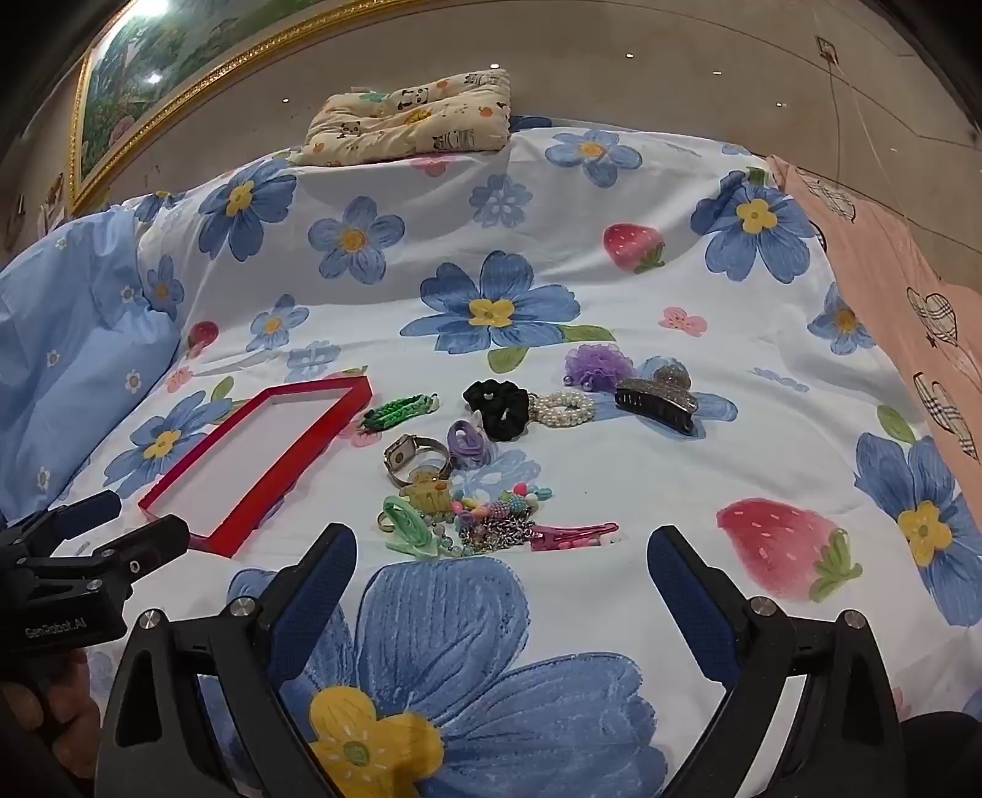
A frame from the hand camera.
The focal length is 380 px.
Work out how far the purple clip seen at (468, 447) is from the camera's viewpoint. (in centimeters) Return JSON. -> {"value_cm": 33.3}
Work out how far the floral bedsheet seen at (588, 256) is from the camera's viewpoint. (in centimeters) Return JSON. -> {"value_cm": 61.4}
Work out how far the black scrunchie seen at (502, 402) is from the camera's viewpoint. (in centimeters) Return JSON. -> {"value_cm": 36.3}
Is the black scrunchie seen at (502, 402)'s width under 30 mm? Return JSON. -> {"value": false}
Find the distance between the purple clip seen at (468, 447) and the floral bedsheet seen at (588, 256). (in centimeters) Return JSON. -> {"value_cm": 46.2}
